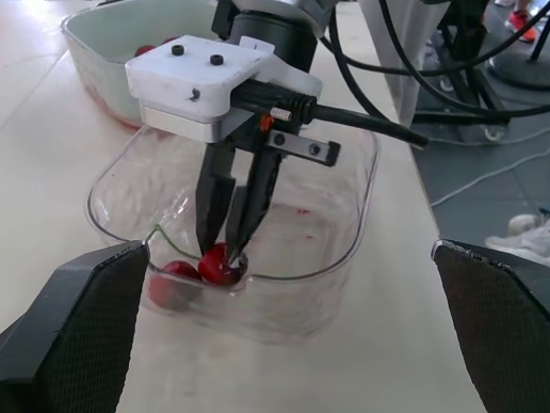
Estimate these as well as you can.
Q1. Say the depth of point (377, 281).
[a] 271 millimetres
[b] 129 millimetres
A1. [a]

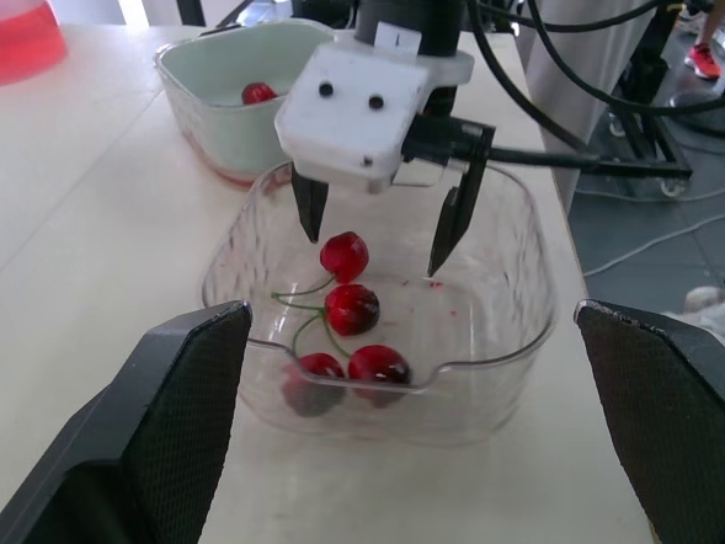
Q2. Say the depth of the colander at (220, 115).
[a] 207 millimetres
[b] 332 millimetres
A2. [b]

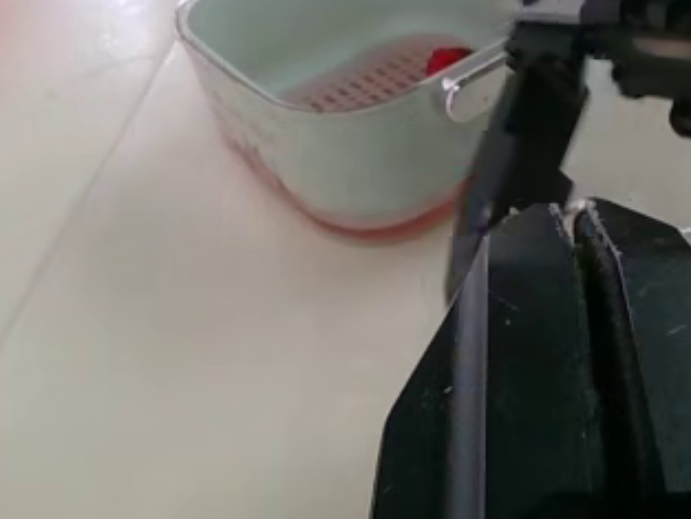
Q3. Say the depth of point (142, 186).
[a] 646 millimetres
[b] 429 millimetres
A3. [b]

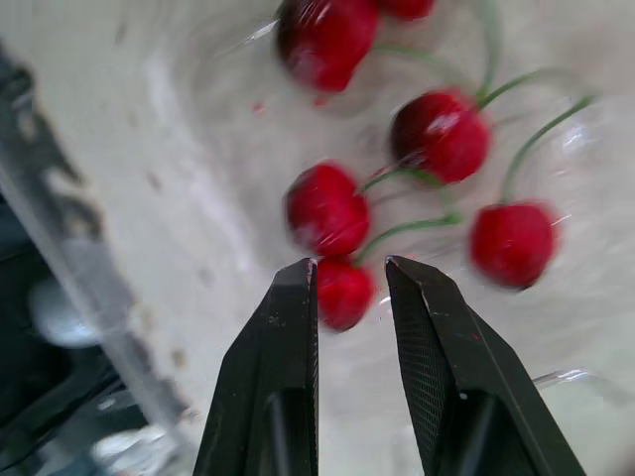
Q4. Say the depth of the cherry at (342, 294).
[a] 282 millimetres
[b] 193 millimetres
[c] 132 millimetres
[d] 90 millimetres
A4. [c]

